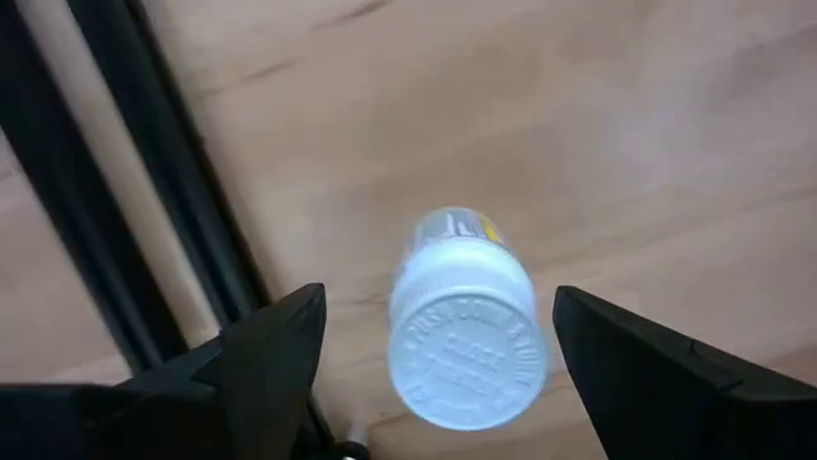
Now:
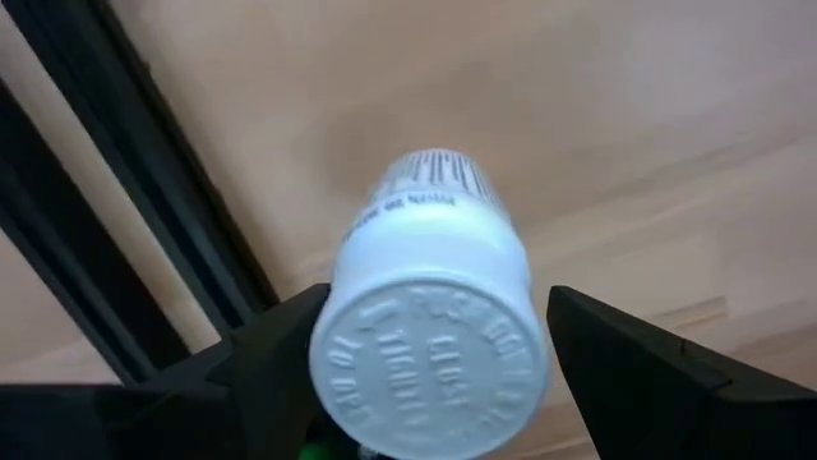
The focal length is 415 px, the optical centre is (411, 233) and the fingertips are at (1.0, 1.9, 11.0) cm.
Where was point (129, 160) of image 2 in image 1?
[181, 204]
